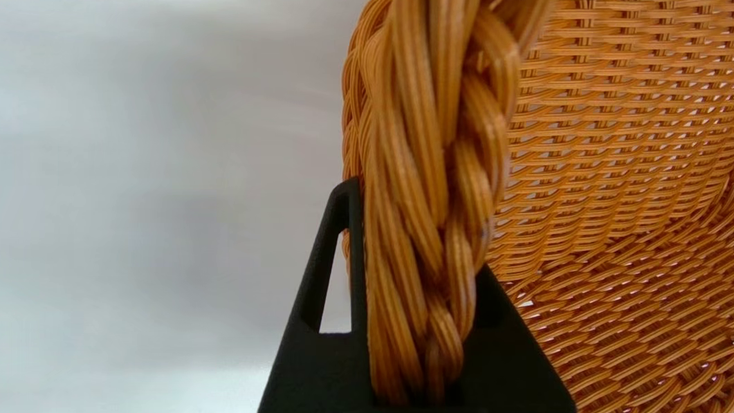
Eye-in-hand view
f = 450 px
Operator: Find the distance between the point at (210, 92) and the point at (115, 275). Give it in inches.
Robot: ~3.6 in
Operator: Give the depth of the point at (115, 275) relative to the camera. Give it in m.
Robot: ~0.195 m
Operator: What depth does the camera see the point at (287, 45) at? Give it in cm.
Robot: ~18.6 cm
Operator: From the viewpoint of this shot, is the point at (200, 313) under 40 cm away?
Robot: yes
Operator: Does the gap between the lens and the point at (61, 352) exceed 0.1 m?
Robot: yes
